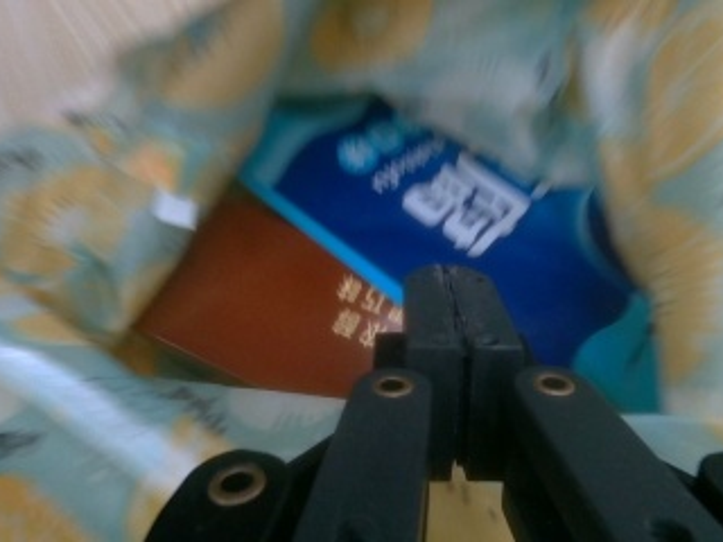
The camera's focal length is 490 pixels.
The distance from the camera to pixel (364, 416) is 64 millimetres.
The range from the camera to pixel (459, 416) is 80 millimetres.
The distance from the camera to pixel (396, 156) comes out to 177 millimetres.
